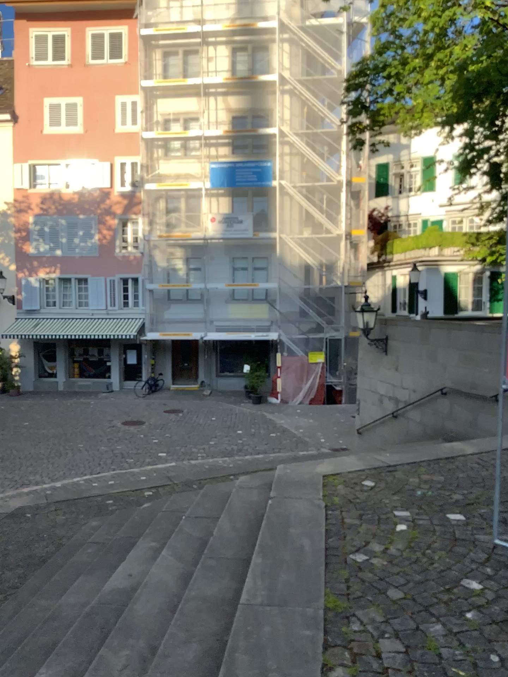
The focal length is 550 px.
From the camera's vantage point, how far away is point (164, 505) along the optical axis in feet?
15.9

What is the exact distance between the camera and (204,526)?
12.3 ft

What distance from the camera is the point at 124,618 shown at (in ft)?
9.07

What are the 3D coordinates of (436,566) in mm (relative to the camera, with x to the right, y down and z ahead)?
(907, 1161, 2730)

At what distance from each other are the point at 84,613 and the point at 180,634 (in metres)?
1.04

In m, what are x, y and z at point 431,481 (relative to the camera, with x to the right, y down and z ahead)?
(1.27, 1.07, 3.95)

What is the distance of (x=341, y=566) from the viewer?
270 centimetres

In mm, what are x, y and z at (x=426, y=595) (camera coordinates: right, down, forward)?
(773, 1180, 2469)

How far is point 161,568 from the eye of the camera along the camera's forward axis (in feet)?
10.8

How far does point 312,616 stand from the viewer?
7.28 feet

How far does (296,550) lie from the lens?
9.28ft

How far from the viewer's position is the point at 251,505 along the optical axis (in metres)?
3.88

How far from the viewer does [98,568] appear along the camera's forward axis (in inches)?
152

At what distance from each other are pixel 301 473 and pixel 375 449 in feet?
3.09
